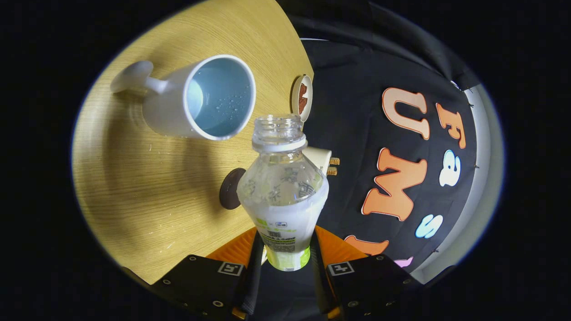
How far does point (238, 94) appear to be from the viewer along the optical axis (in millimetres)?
139

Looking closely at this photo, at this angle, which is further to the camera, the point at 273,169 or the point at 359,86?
the point at 359,86

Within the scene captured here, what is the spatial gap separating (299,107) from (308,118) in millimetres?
186

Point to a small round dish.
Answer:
(302,98)

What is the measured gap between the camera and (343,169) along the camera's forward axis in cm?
64.2

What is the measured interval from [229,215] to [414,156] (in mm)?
815

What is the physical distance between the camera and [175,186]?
0.543 ft

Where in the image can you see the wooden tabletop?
(143, 192)

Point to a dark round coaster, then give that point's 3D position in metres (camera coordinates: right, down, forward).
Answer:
(229, 189), at (-0.120, 0.070, 0.301)

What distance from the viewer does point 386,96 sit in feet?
1.930

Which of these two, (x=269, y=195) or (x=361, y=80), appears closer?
(x=269, y=195)

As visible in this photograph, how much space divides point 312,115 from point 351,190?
454mm

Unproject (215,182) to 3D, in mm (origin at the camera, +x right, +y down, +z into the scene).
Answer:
(-131, 46, 254)

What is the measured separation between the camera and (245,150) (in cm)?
33.6

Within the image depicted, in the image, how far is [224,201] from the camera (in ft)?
0.930

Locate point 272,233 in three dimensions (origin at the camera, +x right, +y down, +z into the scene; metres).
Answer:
(-0.009, 0.058, 0.092)

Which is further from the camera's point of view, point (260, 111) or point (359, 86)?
point (359, 86)

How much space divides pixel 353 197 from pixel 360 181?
0.287 ft

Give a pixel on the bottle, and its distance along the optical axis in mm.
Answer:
(284, 192), 80 mm

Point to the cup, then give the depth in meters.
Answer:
[206,98], 0.154 meters

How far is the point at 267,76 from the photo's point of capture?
0.329 meters

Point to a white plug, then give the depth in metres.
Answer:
(321,160), 0.401 metres

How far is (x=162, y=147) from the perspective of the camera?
137 mm
